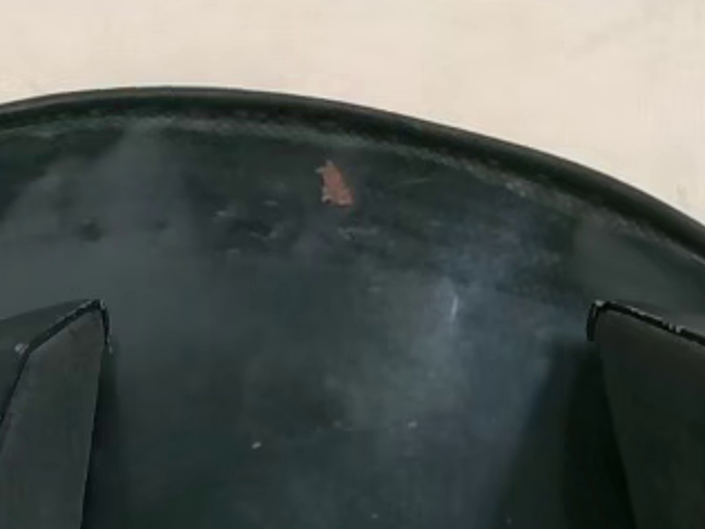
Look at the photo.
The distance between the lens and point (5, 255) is 0.118 m.
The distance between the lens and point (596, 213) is 0.121 m.
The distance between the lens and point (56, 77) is 0.155 m.
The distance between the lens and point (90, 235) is 0.121 m.
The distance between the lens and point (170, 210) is 0.123 m.
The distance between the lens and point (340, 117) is 0.130 m.
